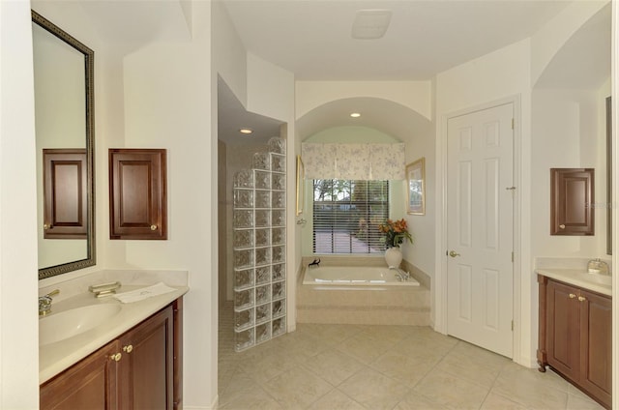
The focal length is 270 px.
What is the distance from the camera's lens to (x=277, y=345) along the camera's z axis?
2.73m

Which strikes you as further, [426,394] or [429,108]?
[429,108]

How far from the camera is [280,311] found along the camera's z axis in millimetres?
2994

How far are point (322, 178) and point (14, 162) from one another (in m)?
3.68

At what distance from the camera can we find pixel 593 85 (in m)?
2.30

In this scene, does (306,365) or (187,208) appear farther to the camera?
(306,365)

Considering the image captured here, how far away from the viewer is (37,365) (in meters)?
0.67

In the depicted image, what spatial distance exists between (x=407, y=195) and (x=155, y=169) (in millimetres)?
3277

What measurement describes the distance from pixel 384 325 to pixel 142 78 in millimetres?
3272

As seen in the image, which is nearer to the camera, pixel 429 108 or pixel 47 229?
pixel 47 229

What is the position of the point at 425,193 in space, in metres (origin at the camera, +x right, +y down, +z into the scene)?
(1.43, -0.14, 3.40)

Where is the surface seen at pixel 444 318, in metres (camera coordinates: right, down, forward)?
(1.46, 1.23, 2.98)

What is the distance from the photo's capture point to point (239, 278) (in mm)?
2602

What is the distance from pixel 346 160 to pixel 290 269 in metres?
1.96

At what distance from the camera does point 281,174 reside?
2973mm

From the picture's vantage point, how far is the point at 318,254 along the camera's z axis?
446 centimetres

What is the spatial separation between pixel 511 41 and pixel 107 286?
3.62 m

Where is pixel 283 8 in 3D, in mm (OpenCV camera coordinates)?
(-189, -1455, 2027)

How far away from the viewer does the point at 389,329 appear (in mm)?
3094

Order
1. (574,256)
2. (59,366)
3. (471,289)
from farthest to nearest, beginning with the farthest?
1. (471,289)
2. (574,256)
3. (59,366)

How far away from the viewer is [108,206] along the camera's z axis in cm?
175

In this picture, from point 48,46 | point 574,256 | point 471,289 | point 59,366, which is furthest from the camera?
point 471,289

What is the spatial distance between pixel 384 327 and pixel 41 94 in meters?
3.43
